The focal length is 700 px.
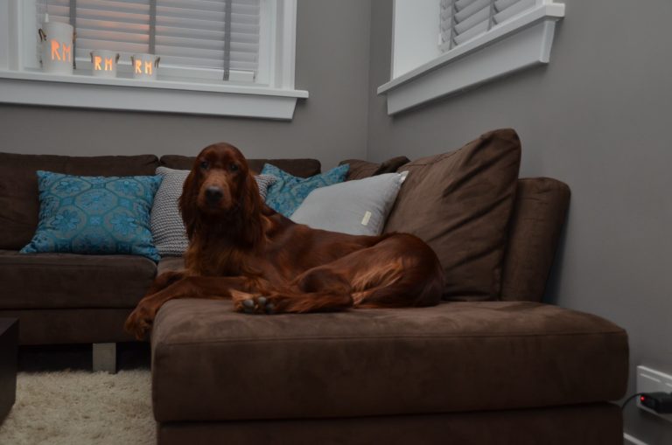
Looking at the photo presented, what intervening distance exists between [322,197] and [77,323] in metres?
0.97

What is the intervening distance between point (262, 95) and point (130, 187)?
1.00 meters

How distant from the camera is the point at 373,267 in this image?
1.74 m

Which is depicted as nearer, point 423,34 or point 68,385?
point 68,385

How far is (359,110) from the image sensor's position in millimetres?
3846

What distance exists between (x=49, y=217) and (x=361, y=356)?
184 cm

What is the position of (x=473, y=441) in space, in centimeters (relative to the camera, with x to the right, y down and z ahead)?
(28, 44, 140)

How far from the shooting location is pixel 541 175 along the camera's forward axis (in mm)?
2064

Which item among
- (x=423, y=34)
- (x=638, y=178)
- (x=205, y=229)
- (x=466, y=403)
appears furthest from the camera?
(x=423, y=34)

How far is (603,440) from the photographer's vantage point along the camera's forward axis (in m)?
1.46

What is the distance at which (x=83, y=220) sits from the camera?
8.71 feet

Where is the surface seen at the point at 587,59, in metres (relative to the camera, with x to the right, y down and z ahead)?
(0.67, -0.43, 1.85)

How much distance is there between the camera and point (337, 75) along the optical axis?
3.80m

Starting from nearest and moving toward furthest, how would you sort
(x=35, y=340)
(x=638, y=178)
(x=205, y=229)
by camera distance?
1. (x=638, y=178)
2. (x=205, y=229)
3. (x=35, y=340)

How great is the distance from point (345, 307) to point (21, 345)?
1.59 m

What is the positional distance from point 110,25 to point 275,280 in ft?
7.58

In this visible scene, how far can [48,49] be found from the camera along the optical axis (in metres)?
3.41

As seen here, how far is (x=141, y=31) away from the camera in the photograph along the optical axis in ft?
12.2

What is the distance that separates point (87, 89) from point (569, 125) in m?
2.41

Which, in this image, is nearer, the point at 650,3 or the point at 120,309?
the point at 650,3

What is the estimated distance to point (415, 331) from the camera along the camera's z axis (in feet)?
4.51

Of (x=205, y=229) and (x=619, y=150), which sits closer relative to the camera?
(x=619, y=150)

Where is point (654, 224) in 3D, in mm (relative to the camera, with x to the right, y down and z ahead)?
(714, 4, 1563)
